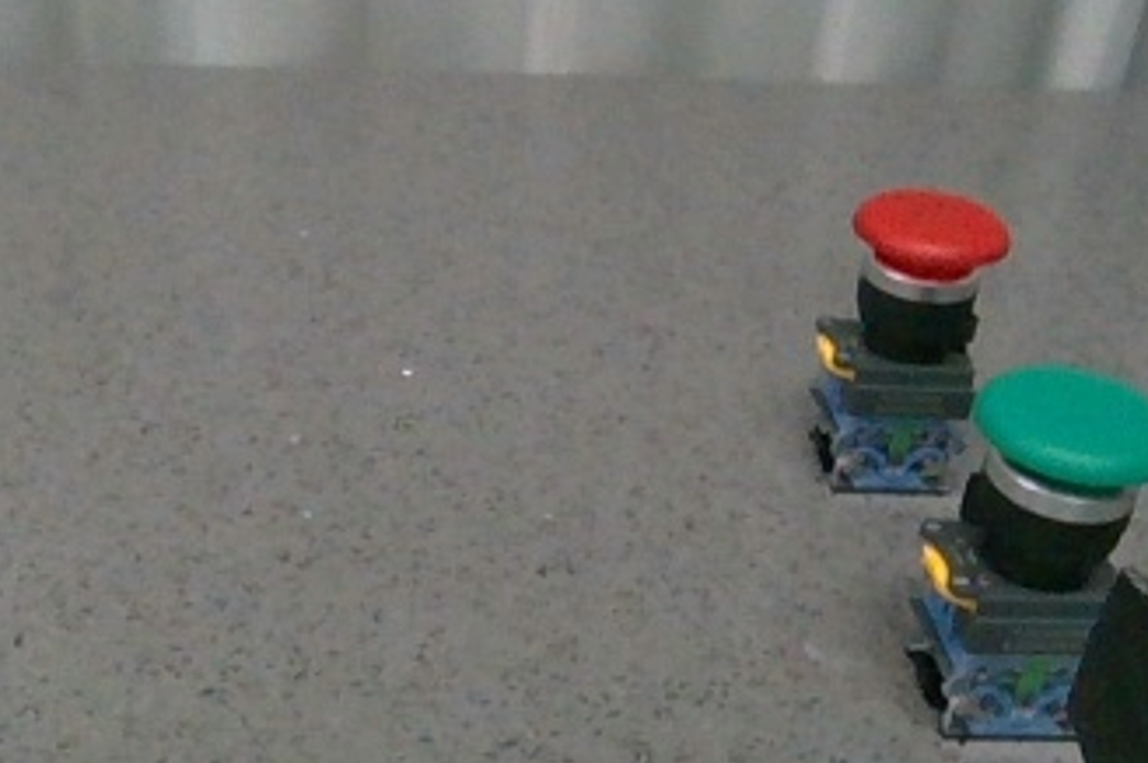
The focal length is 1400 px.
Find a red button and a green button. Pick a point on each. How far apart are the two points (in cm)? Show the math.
Red button: pixel (932, 236), depth ≈ 34.6 cm
Green button: pixel (1083, 428), depth ≈ 27.2 cm
Gap across the image ≈ 4.3 cm
Depth gap = 34.6 - 27.2 = 7.4 cm
Total distance = √(gap across the image² + depth gap²) = √(4.3² + 7.4²) = 8.6 cm
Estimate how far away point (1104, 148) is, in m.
0.614
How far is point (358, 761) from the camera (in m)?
0.294
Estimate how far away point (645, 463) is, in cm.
39.3
